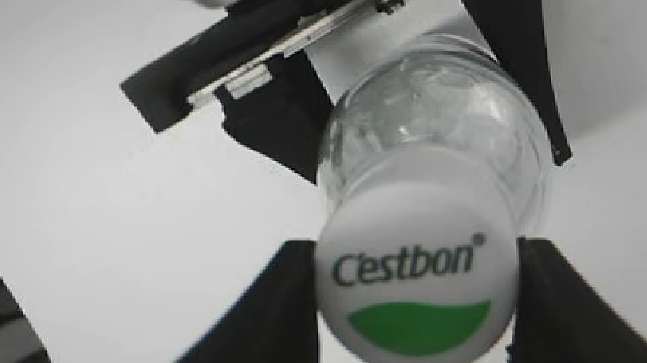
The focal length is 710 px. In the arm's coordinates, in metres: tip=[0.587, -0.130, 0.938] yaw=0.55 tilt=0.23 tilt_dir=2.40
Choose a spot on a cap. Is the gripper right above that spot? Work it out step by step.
Cap: pixel (415, 285)
Where the gripper would land: (417, 298)
Offset right in the picture ≈ 0.000 m
Offset up in the picture ≈ 0.010 m
Picture right, in the arm's axes = (cos(yaw), sin(yaw)) = (cos(0.55), sin(0.55)) = (0.853, 0.523)
Picture up, in the arm's axes = (-sin(yaw), cos(yaw)) = (-0.523, 0.853)
Move = offset right · picture right + offset up · picture up = 0.000 · (0.853, 0.523) + 0.010 · (-0.523, 0.853) = (-0.005, 0.009) m
Target = tip + move = (0.587, -0.130) + (-0.005, 0.009) = (0.582, -0.121) m
Length of the move = √((-0.005)² + 0.009²) = 0.010 m
Lined up (within 0.02 m)? 0.010 < 0.02, so yes
